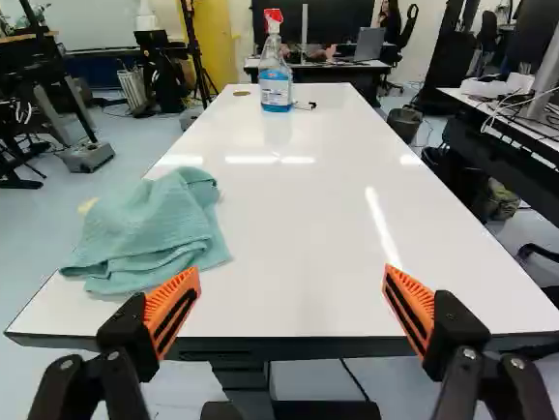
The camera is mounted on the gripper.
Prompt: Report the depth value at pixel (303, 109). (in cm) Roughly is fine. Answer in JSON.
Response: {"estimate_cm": 84}

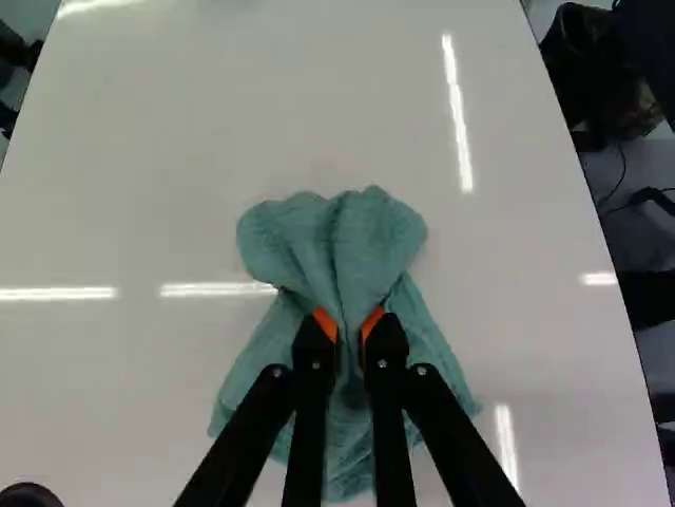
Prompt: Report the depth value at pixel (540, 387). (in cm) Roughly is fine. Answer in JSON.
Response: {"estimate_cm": 19}

